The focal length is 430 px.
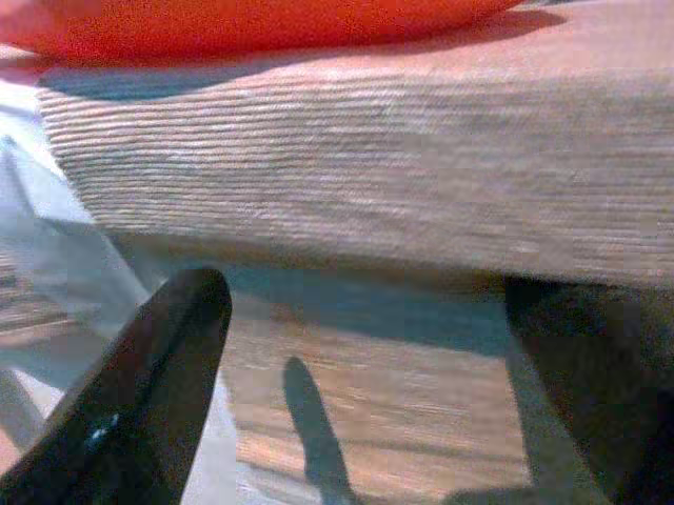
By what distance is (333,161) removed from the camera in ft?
0.244

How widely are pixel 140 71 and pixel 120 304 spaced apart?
97 millimetres

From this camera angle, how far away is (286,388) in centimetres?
13.9

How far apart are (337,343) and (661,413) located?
0.256 feet

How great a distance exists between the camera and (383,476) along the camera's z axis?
0.464 ft

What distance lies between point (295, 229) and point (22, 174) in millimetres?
82

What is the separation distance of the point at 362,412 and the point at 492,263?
3.03 inches

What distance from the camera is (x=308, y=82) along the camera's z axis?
2.93 inches

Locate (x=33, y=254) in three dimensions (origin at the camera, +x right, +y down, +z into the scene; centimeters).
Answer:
(-10.0, 0.2, 13.7)

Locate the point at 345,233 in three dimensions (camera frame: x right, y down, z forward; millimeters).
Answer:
(2, -3, 81)

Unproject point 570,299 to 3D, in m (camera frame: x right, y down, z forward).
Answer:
(0.042, 0.009, 0.075)

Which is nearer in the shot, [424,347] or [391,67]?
[391,67]

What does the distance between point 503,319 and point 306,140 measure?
0.062m

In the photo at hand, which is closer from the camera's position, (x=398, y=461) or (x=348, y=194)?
(x=348, y=194)

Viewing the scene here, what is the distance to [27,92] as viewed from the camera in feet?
0.313

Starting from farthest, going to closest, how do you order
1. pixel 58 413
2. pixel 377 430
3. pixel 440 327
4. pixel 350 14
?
1. pixel 377 430
2. pixel 440 327
3. pixel 350 14
4. pixel 58 413

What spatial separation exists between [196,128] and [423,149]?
0.044 metres

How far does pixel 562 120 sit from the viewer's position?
0.060 metres

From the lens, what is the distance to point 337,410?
0.135m

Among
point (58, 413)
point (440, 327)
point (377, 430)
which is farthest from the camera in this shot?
point (377, 430)

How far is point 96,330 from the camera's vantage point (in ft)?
0.558

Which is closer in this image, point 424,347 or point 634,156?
point 634,156

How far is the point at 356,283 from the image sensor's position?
10.9 cm
